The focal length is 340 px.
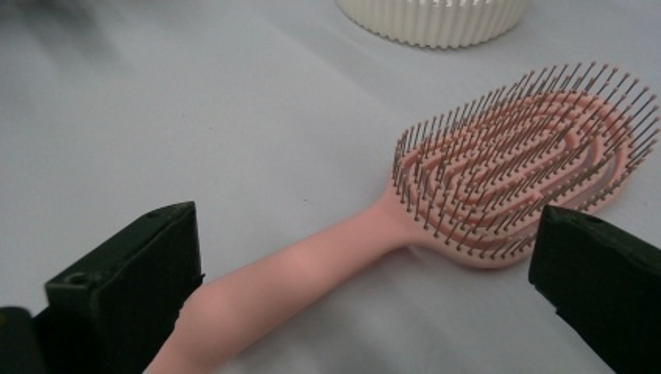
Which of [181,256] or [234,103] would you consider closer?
[181,256]

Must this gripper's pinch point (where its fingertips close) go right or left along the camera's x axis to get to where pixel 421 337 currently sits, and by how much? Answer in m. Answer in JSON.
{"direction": "right", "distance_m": 0.026}

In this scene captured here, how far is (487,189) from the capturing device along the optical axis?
153mm

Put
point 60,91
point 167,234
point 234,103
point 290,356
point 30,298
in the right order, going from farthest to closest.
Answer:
point 60,91
point 234,103
point 30,298
point 290,356
point 167,234

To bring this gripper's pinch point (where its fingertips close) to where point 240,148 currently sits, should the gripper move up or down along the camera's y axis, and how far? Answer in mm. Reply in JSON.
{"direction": "up", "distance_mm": 28}

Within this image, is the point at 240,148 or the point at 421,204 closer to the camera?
the point at 421,204

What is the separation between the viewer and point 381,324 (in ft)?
0.437

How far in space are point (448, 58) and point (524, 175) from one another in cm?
10.4

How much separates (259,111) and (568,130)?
0.170 metres

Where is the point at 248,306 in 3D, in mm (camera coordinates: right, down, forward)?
(-30, 44, 123)

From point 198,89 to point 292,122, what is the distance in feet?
0.244

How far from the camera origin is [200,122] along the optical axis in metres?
0.207

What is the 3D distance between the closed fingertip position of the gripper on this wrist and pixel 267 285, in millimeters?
46

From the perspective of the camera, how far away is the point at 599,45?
0.220 meters

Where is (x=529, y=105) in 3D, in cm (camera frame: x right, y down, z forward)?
(10.8, -4.4, 18.3)

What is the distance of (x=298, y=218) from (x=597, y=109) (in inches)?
6.59

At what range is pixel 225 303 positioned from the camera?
0.380 ft

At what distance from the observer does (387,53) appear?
0.231 m

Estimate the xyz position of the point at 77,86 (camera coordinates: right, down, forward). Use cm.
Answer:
(-17.8, -7.1, 23.7)

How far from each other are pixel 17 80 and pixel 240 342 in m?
0.266

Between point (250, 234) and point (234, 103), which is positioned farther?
point (234, 103)

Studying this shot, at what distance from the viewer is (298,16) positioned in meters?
0.267

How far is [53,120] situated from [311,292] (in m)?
0.210

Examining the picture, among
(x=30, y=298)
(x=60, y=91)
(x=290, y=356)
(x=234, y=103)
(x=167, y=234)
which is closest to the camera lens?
(x=167, y=234)

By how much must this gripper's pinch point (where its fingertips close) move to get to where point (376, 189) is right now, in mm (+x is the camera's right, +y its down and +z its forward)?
(14, -5, 57)

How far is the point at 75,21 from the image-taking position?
0.289 metres

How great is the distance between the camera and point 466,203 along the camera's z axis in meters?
0.150
